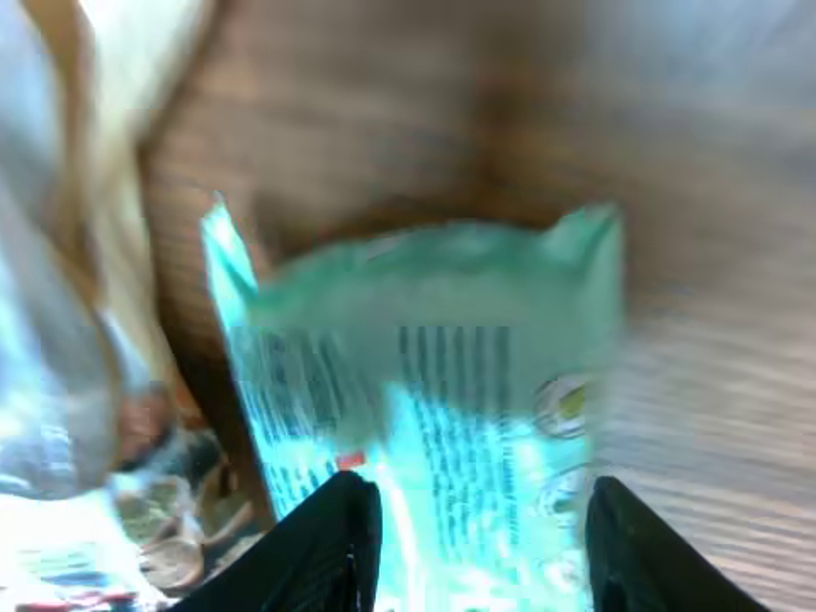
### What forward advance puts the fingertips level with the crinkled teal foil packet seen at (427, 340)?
0.5 in.

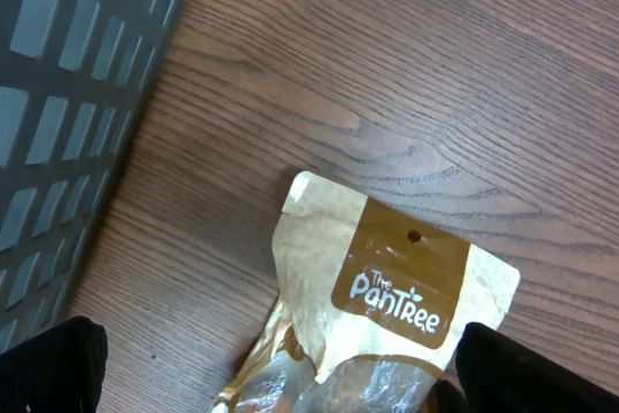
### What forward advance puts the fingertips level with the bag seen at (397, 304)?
3.6 in.

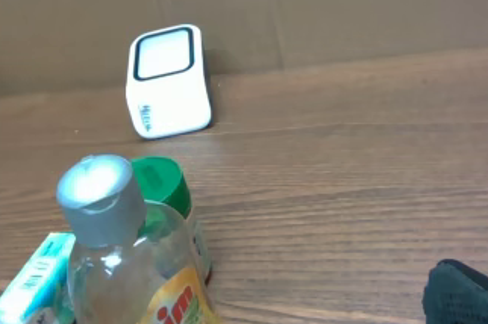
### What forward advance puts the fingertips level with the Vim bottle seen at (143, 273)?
2.9 in.

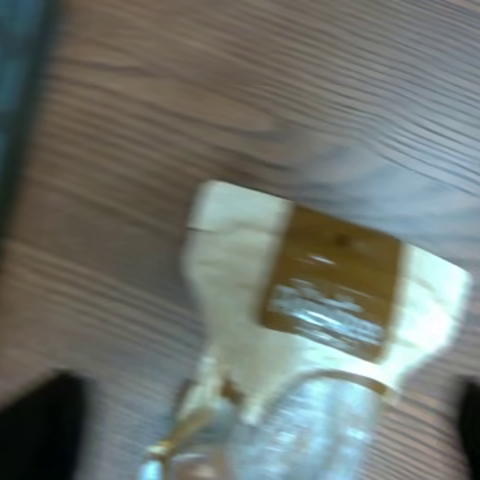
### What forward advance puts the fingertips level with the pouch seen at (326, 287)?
4.4 in.

